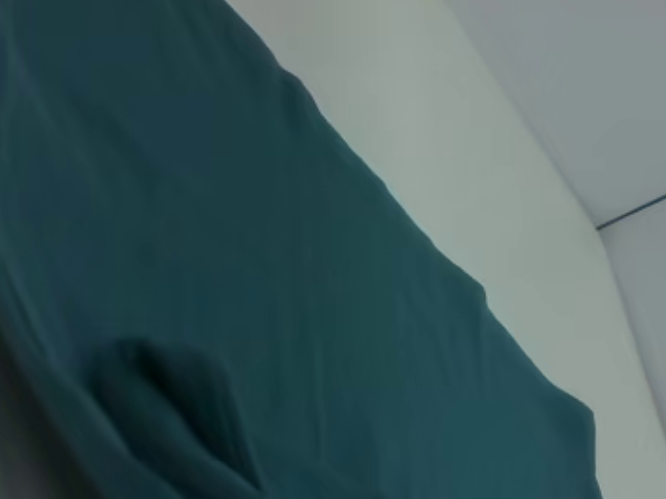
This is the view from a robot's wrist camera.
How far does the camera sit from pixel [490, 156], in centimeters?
Somewhere near 91.7 centimeters.
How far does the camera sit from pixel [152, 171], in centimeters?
Somewhere near 39.9 centimeters.
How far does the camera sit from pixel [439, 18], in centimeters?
Somewhere near 98.1 centimeters.
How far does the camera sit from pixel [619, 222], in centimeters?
Somewhere near 124.1 centimeters.
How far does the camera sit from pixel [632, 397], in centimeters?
Somewhere near 101.5 centimeters.
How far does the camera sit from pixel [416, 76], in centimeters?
Somewhere near 81.3 centimeters.
